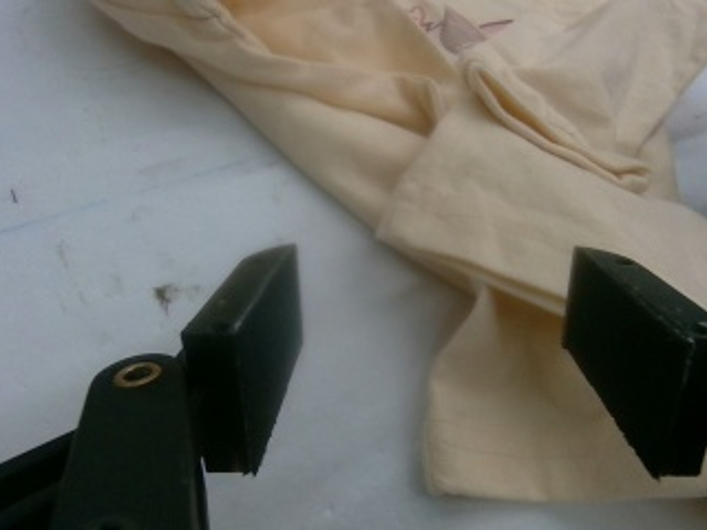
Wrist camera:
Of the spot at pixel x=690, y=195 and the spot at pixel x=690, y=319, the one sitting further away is the spot at pixel x=690, y=195.
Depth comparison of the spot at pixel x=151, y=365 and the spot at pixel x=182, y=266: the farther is the spot at pixel x=182, y=266.
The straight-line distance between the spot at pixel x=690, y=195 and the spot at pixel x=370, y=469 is 8 in.
